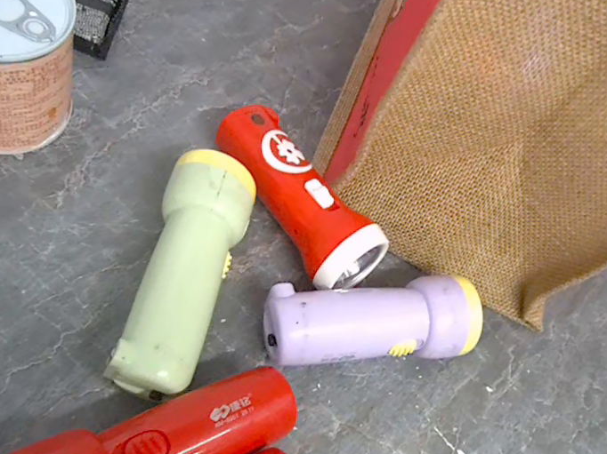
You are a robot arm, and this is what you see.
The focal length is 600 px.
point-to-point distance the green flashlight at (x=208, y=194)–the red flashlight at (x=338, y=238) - 2.8in
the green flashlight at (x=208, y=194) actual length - 4.8in
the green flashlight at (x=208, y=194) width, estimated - 1.4in
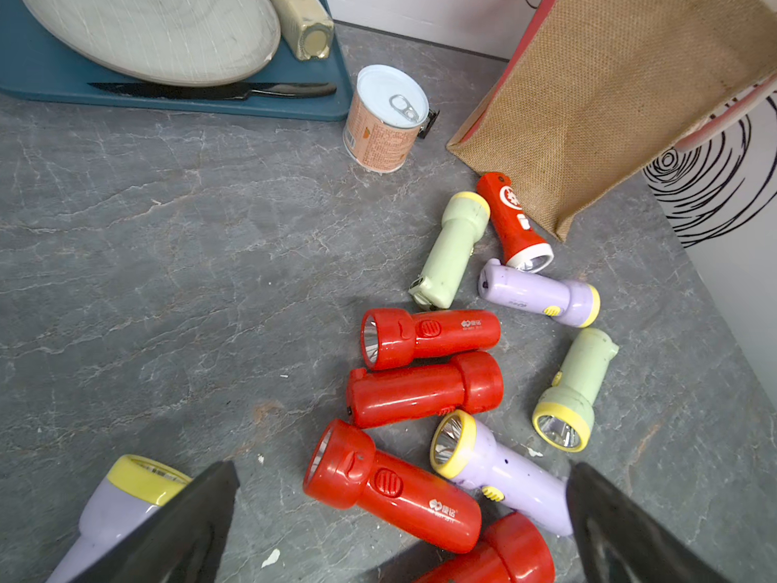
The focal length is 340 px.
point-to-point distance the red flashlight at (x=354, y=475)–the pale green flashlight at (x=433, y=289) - 5.8in
